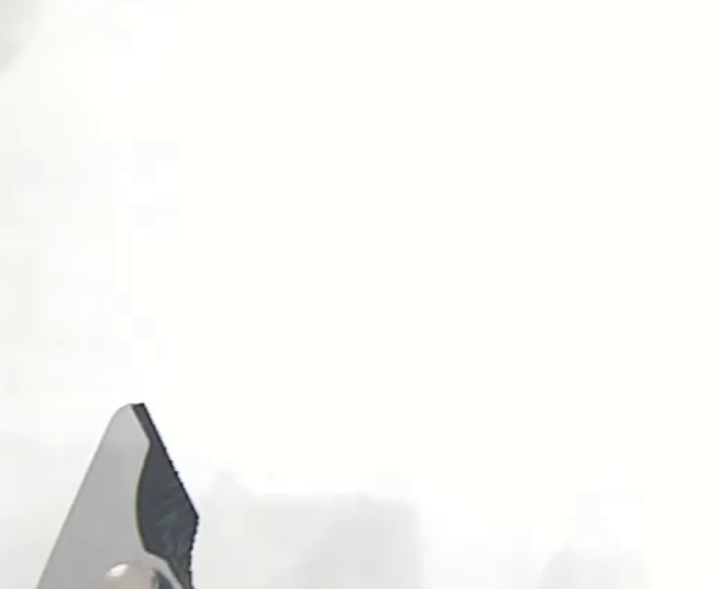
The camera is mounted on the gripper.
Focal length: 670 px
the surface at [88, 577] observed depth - 0.09 m
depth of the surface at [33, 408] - 0.22 m
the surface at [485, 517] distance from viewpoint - 0.19 m
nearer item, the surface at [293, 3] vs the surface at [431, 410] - The surface at [431, 410]
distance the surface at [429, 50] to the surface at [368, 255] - 0.10 m
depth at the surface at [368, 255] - 0.24 m
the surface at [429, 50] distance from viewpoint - 0.28 m
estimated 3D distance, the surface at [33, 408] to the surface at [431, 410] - 0.12 m
